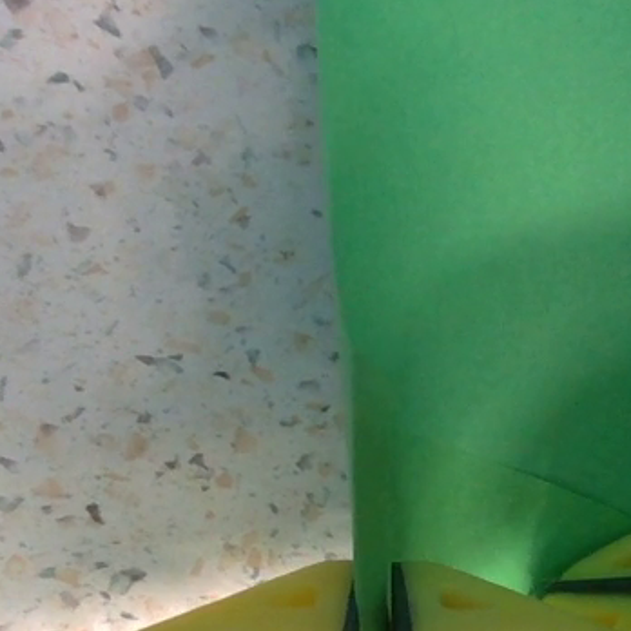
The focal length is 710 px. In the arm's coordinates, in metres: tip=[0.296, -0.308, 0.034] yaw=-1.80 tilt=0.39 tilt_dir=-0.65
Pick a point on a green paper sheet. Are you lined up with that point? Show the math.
Green paper sheet: at (597, 109)
Going straight down, the gripper lands at: (361, 544)
Error right in the image ≈ 0.037 m
Error up in the image ≈ 0.067 m
Image right, in the arm's axes = (cos(yaw), sin(yaw)) = (cos(-1.80), sin(-1.80)) = (-0.227, -0.974)
Image up, in the arm's axes = (-sin(yaw), cos(yaw)) = (0.974, -0.227)
Move = error right × image right + error up × image up = 0.037 × (-0.227, -0.974) + 0.067 × (0.974, -0.227) = (0.057, -0.051) m
Goal = tip + move = (0.296, -0.308) + (0.057, -0.051) = (0.353, -0.359) m
Length of the move = √(0.057² + (-0.051)²) = 0.076 m
Lined up (within 0.02 m)? 0.076 ≥ 0.02, so no
